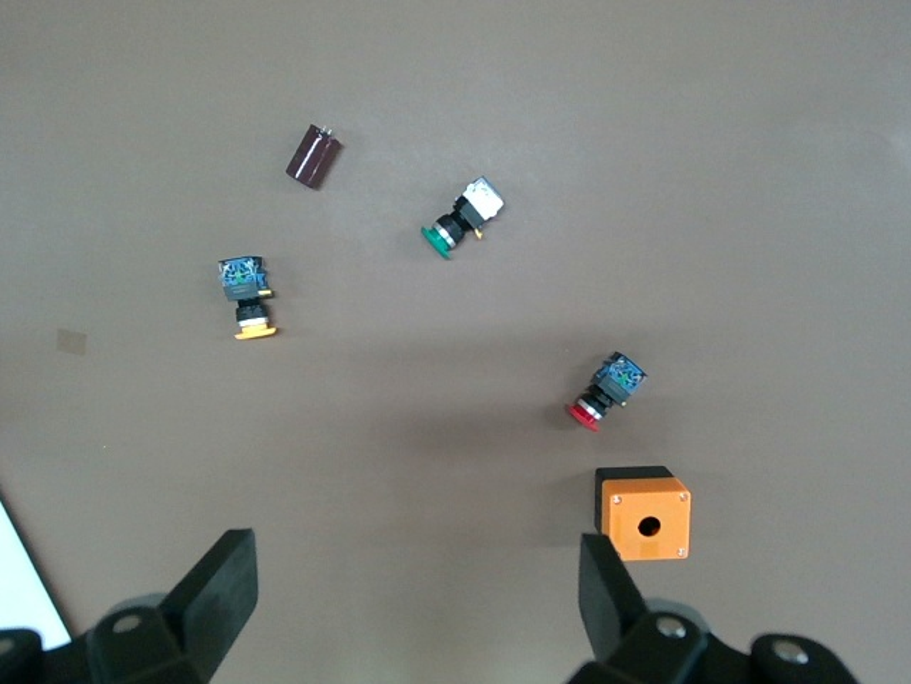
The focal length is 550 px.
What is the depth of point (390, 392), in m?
0.571
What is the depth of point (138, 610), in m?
0.114
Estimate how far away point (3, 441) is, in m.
0.587
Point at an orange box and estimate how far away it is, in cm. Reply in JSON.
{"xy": [644, 505], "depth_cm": 52.4}
